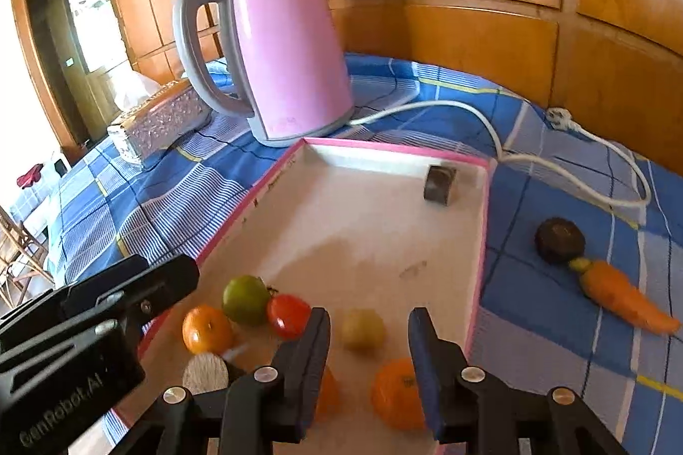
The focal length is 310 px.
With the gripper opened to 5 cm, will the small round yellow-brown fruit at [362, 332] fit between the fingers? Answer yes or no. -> Yes.
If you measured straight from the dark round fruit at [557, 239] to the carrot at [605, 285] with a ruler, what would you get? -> About 5.3 cm.
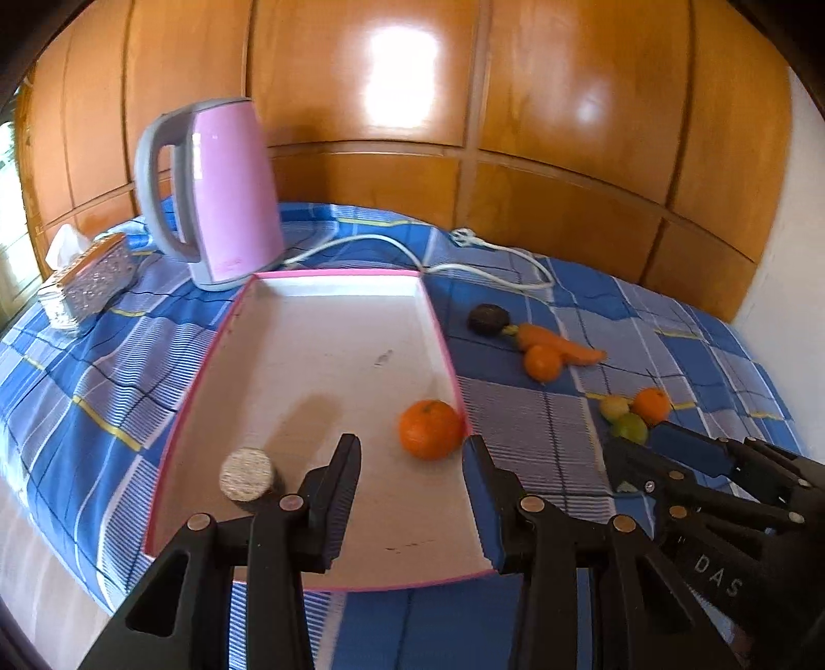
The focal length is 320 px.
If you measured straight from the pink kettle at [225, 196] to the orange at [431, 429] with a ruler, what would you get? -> About 33.2 cm.
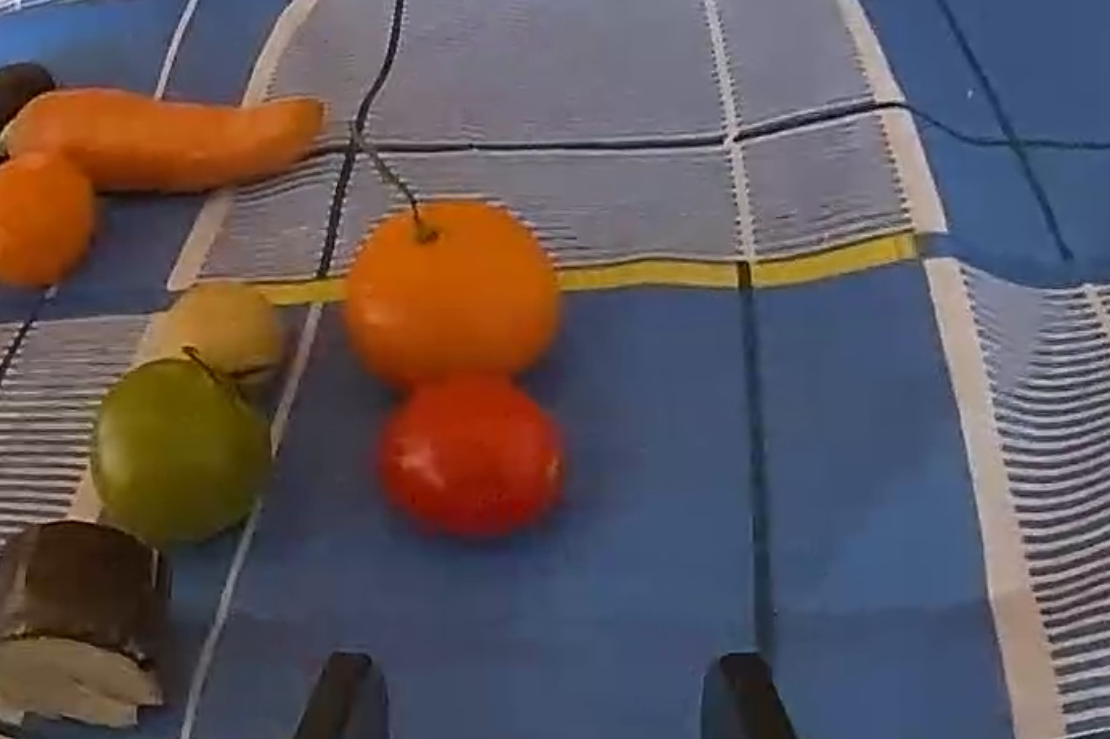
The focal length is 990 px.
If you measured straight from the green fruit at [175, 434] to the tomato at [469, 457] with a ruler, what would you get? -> About 5.2 cm.
